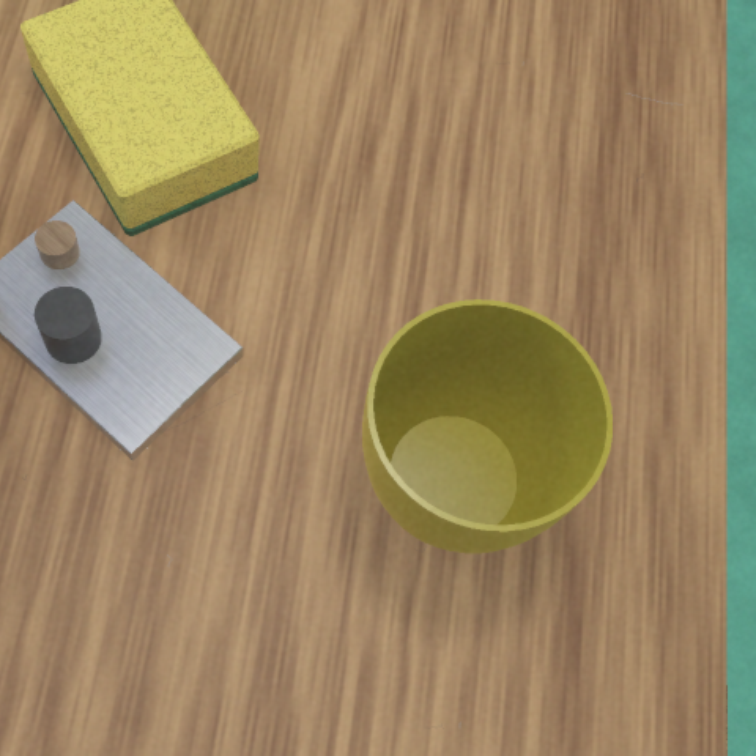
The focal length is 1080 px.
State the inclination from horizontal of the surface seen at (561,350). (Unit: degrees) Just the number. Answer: 89
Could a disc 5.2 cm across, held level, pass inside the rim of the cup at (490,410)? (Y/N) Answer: Y.
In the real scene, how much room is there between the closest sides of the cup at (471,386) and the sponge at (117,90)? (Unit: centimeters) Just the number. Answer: 12.7
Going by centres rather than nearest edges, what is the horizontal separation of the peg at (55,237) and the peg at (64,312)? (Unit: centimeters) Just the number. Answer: 4.3
